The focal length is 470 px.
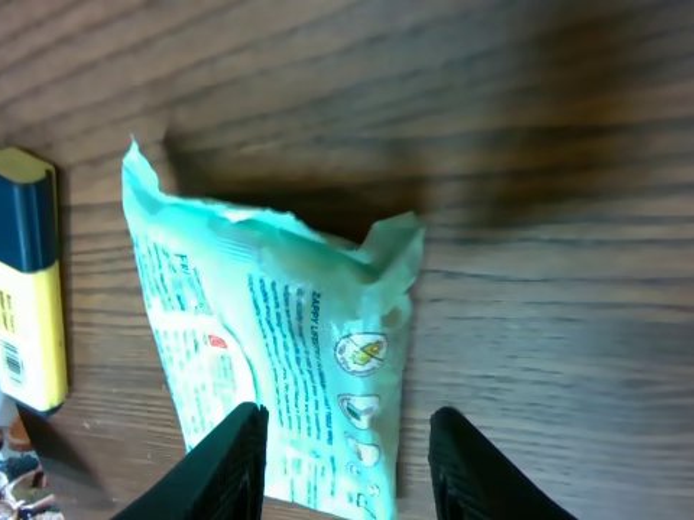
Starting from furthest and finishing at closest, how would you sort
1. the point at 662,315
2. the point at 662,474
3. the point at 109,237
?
the point at 109,237 > the point at 662,474 > the point at 662,315

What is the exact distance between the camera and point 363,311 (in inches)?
4.15

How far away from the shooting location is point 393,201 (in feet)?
0.38

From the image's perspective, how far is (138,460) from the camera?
21.4cm

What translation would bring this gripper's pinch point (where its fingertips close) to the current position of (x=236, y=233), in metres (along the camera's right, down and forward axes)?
(-0.026, -0.041, 0.014)

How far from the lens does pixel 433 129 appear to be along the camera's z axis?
0.347ft

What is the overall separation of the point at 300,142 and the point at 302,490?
0.11 meters

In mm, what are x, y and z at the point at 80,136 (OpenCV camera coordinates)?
(-78, -36, 137)

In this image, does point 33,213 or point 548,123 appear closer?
point 548,123

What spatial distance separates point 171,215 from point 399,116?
0.06 metres

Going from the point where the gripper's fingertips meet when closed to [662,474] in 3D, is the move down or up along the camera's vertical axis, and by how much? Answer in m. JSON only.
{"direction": "down", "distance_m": 0.026}

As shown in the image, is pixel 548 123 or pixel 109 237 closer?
pixel 548 123

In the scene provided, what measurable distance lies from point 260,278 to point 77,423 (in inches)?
6.48

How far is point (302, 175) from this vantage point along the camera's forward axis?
0.397 ft

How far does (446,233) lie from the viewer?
11.6 centimetres

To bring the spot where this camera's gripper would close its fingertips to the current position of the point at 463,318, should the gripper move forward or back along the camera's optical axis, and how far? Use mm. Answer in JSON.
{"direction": "forward", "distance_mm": 31}

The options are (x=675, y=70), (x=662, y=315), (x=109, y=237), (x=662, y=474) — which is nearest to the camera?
(x=675, y=70)

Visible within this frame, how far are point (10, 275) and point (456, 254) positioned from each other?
0.463 ft

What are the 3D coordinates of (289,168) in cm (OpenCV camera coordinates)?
(-1.5, -2.4, 12.1)

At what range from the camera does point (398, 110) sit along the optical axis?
4.17 inches

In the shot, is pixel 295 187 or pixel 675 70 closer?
pixel 675 70

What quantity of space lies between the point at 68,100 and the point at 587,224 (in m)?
0.14

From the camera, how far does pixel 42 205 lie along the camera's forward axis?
142 millimetres

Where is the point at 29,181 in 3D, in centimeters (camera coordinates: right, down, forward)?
(-9.2, -2.3, 13.6)

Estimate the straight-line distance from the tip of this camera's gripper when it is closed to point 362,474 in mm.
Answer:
49

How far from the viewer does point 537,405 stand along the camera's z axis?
0.432 feet

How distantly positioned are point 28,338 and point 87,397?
0.05 metres
